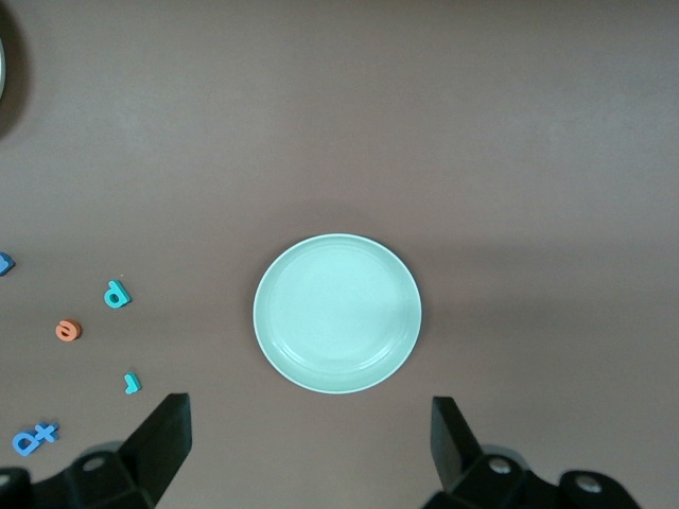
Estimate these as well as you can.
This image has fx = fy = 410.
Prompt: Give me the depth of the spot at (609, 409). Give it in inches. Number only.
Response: 21.2

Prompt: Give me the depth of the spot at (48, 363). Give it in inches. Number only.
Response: 20.4

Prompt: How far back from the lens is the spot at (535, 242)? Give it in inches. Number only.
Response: 19.5

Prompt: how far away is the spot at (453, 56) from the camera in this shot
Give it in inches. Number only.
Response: 17.9

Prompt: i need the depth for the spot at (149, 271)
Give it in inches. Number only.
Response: 19.6

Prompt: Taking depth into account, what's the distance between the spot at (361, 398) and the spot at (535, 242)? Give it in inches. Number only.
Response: 11.5

